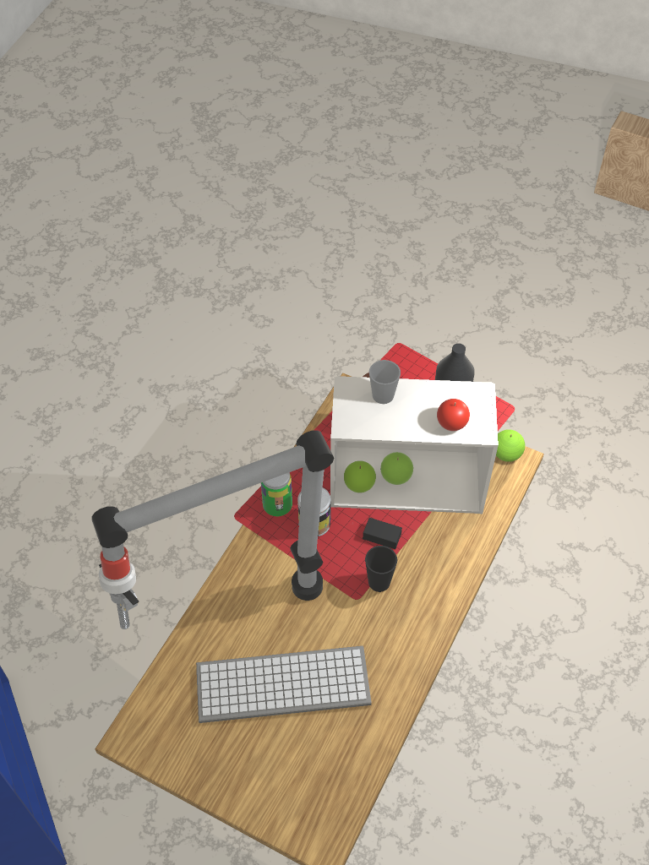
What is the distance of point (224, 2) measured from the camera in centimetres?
506.5

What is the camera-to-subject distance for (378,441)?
90.31 inches

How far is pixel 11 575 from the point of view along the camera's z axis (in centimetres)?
326.9

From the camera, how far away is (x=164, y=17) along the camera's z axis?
16.380ft

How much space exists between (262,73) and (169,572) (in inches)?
98.54

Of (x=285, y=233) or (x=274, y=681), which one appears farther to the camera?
(x=285, y=233)

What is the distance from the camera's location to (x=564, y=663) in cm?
310.0

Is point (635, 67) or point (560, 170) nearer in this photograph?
point (560, 170)

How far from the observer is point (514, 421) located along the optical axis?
3.61 meters

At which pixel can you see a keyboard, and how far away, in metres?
[282,684], 2.244 metres

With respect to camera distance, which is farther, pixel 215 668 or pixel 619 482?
pixel 619 482

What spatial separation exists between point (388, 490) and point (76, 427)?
1456mm

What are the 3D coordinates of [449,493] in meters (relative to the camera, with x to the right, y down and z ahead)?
(0.294, 0.145, 2.529)

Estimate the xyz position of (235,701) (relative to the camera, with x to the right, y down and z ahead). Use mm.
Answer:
(-185, 557, 2220)

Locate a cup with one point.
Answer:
[380, 567]

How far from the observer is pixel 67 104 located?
4614 mm

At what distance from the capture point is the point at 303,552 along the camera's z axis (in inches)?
87.91

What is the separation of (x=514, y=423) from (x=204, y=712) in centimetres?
176.6

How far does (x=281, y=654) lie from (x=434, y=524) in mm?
478
